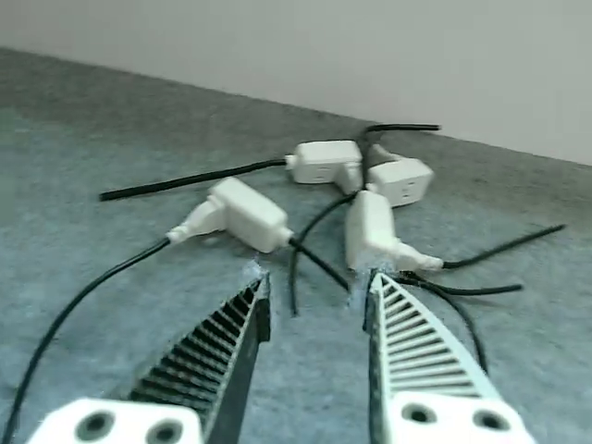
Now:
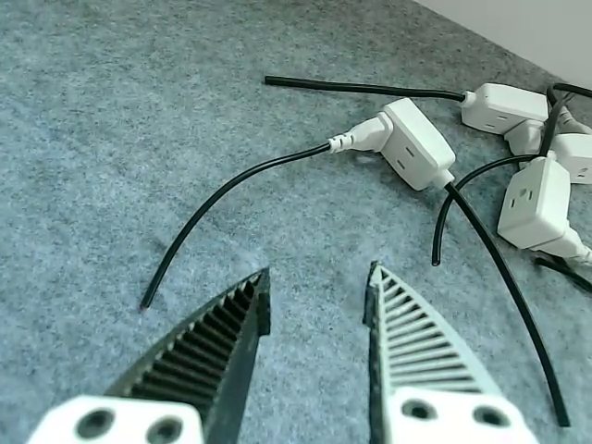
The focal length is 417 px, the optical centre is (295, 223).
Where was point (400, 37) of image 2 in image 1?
[225, 126]
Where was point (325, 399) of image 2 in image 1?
out of view
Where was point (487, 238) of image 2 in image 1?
[337, 275]
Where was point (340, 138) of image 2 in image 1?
[178, 229]
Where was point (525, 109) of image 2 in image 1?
[339, 156]
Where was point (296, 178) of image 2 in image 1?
[147, 278]
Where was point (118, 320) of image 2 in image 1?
out of view
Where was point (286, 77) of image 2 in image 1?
[120, 189]
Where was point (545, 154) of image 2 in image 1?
[365, 188]
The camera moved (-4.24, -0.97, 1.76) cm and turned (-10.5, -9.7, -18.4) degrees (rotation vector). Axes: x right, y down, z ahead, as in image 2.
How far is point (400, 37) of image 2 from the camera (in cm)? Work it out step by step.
Match in image 1: (225, 126)
Lens distortion: small
With the camera's turn undone = (225, 126) rotated by (10.5, 9.7, 18.4) degrees = (342, 36)
Shift in x = 342 - 400 = -58 px
Pixels from centre = 342 - 295 = 47 px
Depth = (focal length * move right - pixels from centre * move ahead) / shift = (417 * (-4.24) - 47 * 1.76) / (-58) = (-1768.08 - 82.72) / (-58) = -1850.8 / (-58) = 31.9 cm
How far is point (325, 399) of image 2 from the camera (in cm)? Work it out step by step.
Match in image 1: out of view, so can't triangulate
Depth by eye: about 17.5 cm
